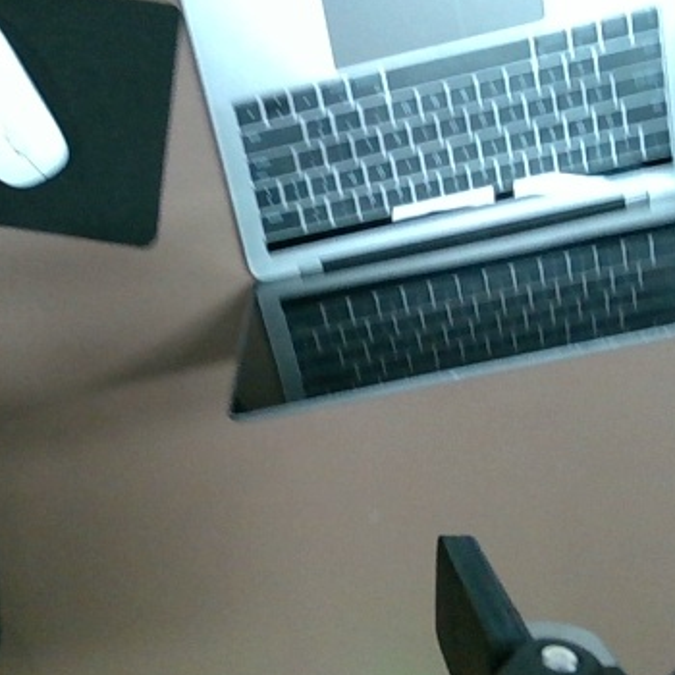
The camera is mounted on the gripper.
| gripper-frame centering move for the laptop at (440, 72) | right: 12 centimetres, up: 16 centimetres |
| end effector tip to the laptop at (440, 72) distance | 38 centimetres |
